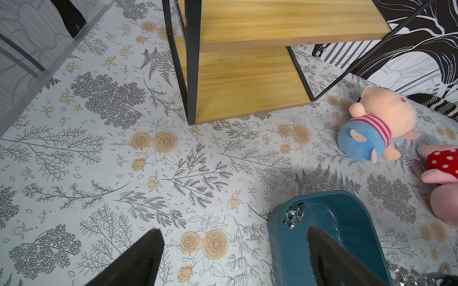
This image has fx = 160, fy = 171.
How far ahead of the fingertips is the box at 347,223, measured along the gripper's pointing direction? 131 mm
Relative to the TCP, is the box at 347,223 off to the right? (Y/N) Y
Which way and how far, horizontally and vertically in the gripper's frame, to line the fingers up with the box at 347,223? right 205 mm; down 158 mm
